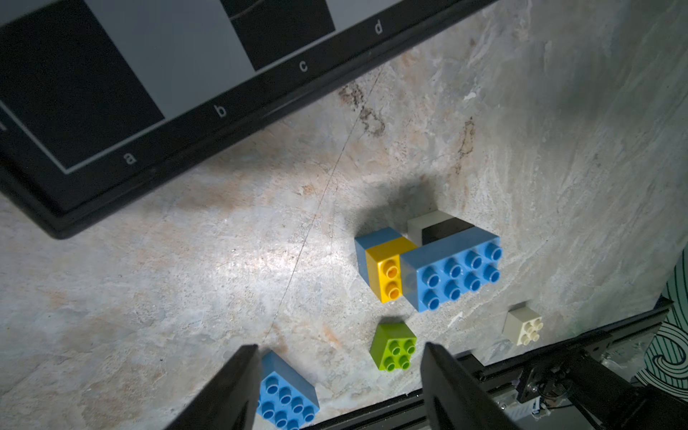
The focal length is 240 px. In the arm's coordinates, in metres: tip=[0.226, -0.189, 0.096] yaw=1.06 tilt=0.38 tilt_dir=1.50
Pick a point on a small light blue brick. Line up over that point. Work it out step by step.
Small light blue brick: at (385, 235)
Where the gripper would land: (298, 255)
Gap right in the picture ~ 0.065 m
Gap up in the picture ~ 0.010 m
Picture right, in the arm's axes = (cos(yaw), sin(yaw)) = (cos(1.06), sin(1.06)) = (0.489, 0.872)
Picture up, in the arm's axes = (-sin(yaw), cos(yaw)) = (-0.872, 0.489)
Move = gap right * picture right + gap up * picture up = 0.065 * (0.489, 0.872) + 0.010 * (-0.872, 0.489) = (0.023, 0.062) m
New position = tip + move = (0.226, -0.189) + (0.023, 0.062) = (0.249, -0.127) m
Distance to move = sqrt(0.023**2 + 0.062**2) = 0.066 m
Already lined up (within 0.02 m)? 0.066 >= 0.02, so no
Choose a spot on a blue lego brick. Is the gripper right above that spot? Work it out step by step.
Blue lego brick: at (448, 267)
Where the gripper would land: (298, 255)
Gap right in the picture ~ 0.080 m
Gap up in the picture ~ 0.006 m (as if seen from straight overhead; perspective puts the point's pixel below the landing spot)
Picture right, in the arm's axes = (cos(yaw), sin(yaw)) = (cos(1.06), sin(1.06)) = (0.489, 0.872)
Picture up, in the arm's axes = (-sin(yaw), cos(yaw)) = (-0.872, 0.489)
Move = gap right * picture right + gap up * picture up = 0.080 * (0.489, 0.872) + 0.006 * (-0.872, 0.489) = (0.034, 0.073) m
New position = tip + move = (0.226, -0.189) + (0.034, 0.073) = (0.260, -0.116) m
Distance to move = sqrt(0.034**2 + 0.073**2) = 0.081 m
Lined up (within 0.02 m)? 0.081 >= 0.02, so no
